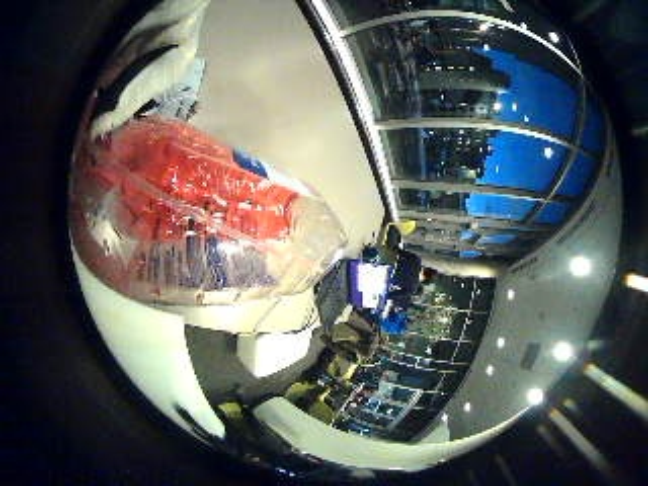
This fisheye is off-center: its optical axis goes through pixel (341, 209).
> Relative to the camera, is the spot at pixel column 444, row 138 nearer than the spot at pixel column 385, row 231? Answer yes or no.
no
> What's the camera depth reading for the spot at pixel column 406, row 195 in feet? Just the number.
12.9
> Please compute the straight-line distance between the spot at pixel column 403, row 294 and the spot at pixel column 418, row 134. Answer in feet. Just the number.
10.8
> Quick one: the spot at pixel column 387, row 102 nearer the lens than the spot at pixel column 403, row 294? Answer yes or no.
no
> The spot at pixel column 418, row 134 is it farther from camera than the spot at pixel column 371, row 65? Answer yes or no.
yes
